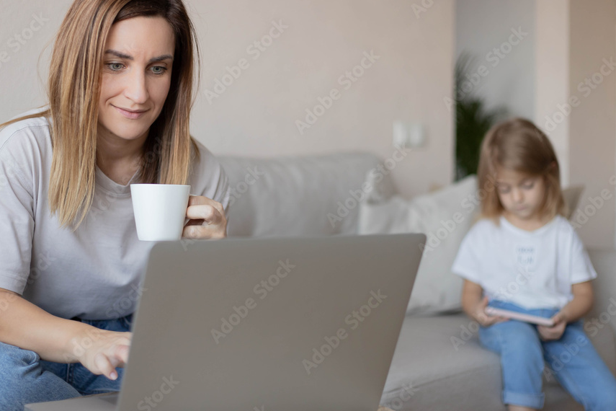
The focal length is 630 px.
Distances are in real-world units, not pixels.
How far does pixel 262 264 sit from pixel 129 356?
0.15 m

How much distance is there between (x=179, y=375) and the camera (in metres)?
0.62

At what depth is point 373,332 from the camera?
746 mm

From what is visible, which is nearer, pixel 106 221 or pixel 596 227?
pixel 106 221

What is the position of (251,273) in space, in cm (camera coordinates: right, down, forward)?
(-6, 7, 62)

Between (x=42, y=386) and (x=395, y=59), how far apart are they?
198cm

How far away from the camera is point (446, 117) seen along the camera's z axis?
2750 mm

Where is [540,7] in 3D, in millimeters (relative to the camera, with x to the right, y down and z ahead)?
(1301, -1107, 3572)

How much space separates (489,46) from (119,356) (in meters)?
3.89

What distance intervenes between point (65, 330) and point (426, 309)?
54.0 inches

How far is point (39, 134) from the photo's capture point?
3.46 feet

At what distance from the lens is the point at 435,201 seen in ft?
7.05

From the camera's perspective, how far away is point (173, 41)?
43.5 inches

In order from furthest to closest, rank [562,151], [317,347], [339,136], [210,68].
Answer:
[562,151], [339,136], [210,68], [317,347]

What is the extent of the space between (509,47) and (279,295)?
3708 millimetres

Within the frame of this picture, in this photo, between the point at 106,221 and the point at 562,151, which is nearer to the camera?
the point at 106,221

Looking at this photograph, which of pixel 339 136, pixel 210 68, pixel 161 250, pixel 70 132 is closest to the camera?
pixel 161 250

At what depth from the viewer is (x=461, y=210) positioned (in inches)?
83.0

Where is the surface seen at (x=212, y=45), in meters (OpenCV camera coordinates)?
(-0.29, -0.49, 1.91)

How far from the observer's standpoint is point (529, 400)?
1537 mm

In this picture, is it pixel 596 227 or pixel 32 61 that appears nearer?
pixel 32 61

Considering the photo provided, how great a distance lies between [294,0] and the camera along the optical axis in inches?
84.2

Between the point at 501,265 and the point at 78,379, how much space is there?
125 centimetres
